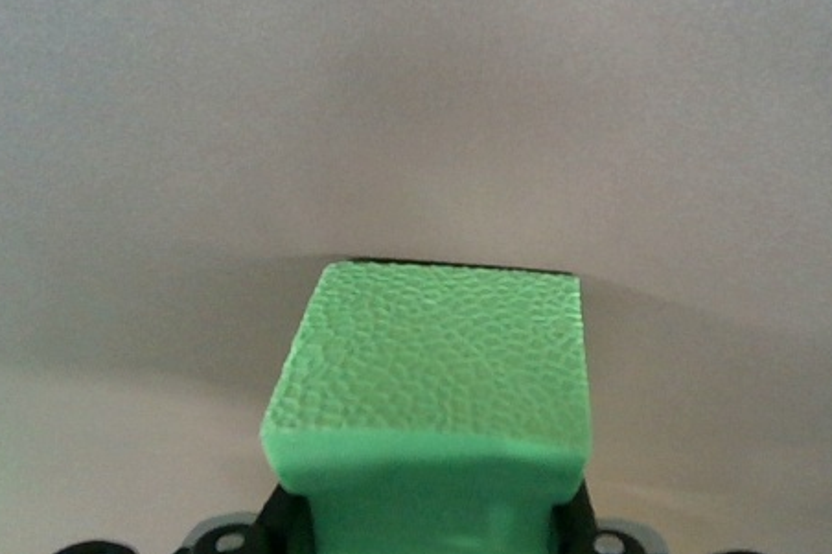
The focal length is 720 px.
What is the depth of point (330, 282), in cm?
16.6
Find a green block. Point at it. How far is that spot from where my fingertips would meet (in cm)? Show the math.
Where the fingertips would meet: pixel (437, 505), depth ≈ 16.4 cm
Green block: pixel (429, 416), depth ≈ 13.0 cm
Forward = object depth − fingertip depth = 13.0 − 16.4 = -3.4 cm
Right of the fingertips ≈ 0.1 cm
Down from the fingertips ≈ -2.9 cm
Straight-line distance = √(forward² + right² + down²) = √((-3.4)² + 0.1² + (-2.9)²) = 4.5 cm
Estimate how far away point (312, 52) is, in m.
0.15
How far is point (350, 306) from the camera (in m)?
0.16
